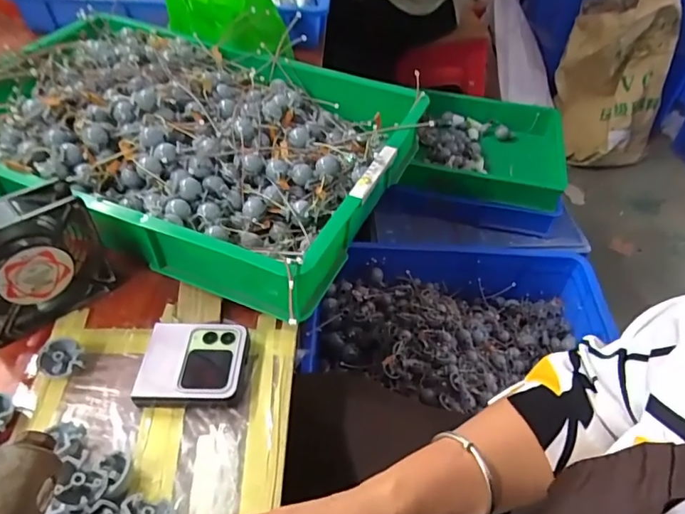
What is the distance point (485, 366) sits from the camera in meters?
0.924

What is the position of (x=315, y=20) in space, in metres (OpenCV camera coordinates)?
(-0.055, -0.485, 1.029)

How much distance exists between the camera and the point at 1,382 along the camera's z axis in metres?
0.467

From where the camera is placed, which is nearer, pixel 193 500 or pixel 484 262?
pixel 193 500

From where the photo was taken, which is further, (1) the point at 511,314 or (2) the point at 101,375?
(1) the point at 511,314

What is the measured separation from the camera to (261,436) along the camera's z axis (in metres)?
0.411

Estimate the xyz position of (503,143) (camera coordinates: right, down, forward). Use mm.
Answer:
(505, -357, 1564)

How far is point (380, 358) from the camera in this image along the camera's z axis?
0.985 meters

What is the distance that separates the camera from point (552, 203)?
4.066ft

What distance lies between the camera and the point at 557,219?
49.30 inches

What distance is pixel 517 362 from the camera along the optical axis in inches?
38.69

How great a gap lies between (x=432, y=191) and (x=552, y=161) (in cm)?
56.7

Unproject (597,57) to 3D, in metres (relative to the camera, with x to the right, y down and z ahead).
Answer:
(1.201, -0.942, 2.341)

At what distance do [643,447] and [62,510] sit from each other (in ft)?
1.165

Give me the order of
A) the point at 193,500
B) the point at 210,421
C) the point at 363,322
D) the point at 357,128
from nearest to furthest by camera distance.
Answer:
the point at 193,500 → the point at 210,421 → the point at 357,128 → the point at 363,322

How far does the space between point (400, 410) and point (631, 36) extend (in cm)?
254.8

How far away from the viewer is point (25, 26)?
1115mm

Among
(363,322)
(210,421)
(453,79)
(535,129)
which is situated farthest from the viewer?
(453,79)

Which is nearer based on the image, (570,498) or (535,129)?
(570,498)

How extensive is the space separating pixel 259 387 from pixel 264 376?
13 millimetres

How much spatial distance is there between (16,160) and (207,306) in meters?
0.273

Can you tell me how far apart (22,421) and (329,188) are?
0.369m

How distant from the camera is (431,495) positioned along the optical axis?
0.288m
